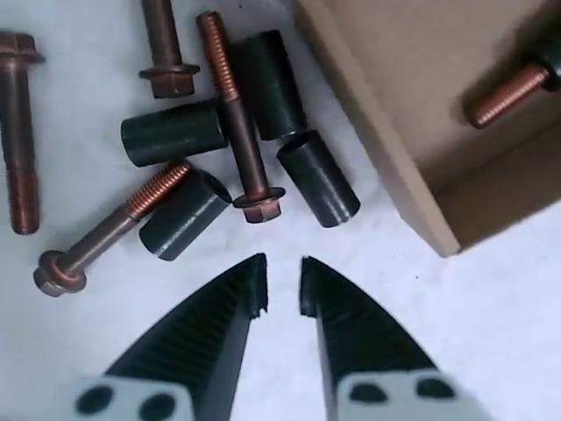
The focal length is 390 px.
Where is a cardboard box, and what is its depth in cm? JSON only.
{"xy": [404, 63], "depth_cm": 14.7}
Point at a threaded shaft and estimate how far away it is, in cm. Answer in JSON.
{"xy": [532, 76], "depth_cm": 14.4}
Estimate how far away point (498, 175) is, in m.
0.151
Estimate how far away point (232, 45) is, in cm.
13.1
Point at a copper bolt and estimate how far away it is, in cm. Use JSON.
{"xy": [18, 53], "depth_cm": 13.0}
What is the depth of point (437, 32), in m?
0.144
